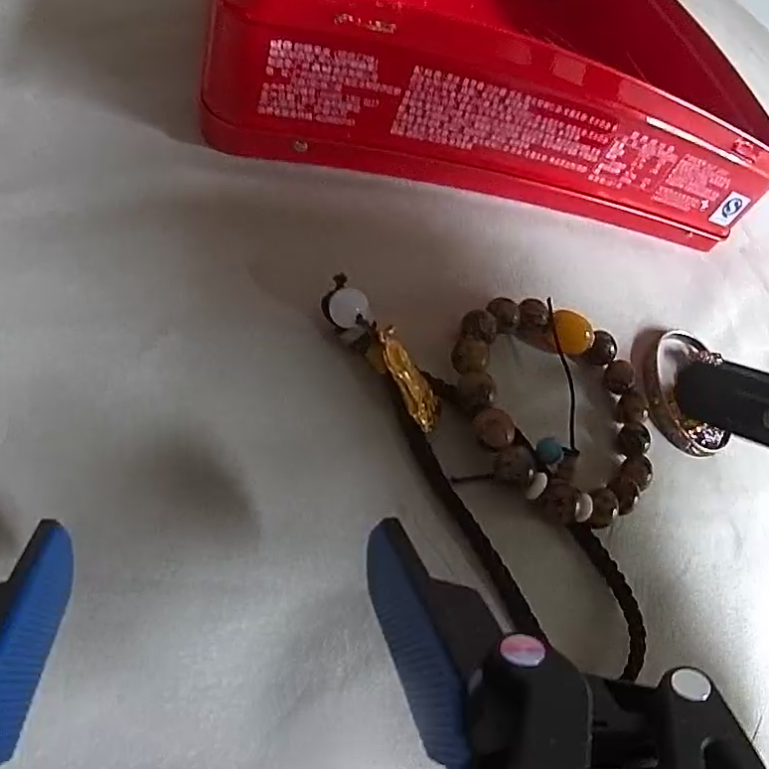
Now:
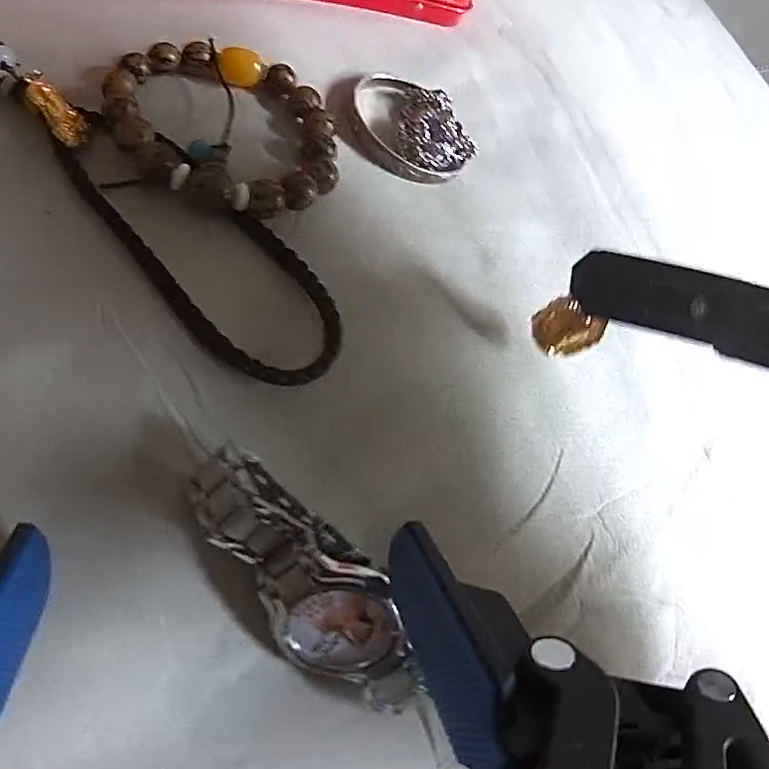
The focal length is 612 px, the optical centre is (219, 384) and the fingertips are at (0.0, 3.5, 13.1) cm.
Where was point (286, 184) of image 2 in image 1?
[617, 490]
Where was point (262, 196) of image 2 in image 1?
[602, 509]
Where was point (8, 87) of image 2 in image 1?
[352, 338]
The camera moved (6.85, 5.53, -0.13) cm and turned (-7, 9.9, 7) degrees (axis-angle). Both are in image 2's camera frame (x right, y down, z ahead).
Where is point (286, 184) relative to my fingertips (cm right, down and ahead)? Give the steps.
Match in image 1: (617, 490)
Lens distortion: too large to triangulate
Estimated depth ≈ 16.7 cm
Right of the camera ≈ 1.9 cm
Down from the camera ≈ -5.7 cm
Offset = (right, down, depth) - fingertips = (1.9, -5.7, 16.7) - (0.0, 3.5, 13.1) = (1.9, -9.2, 3.6) cm
Between the fingers? no
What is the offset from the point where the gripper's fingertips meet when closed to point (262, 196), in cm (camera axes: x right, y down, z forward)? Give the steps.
Match in image 1: (602, 509)
Lens distortion: too large to triangulate
Estimated depth ≈ 16.0 cm
Right of the camera ≈ 1.2 cm
Down from the camera ≈ -5.1 cm
Offset = (right, down, depth) - fingertips = (1.2, -5.1, 16.0) - (0.0, 3.5, 13.1) = (1.2, -8.6, 2.9) cm
Between the fingers? no
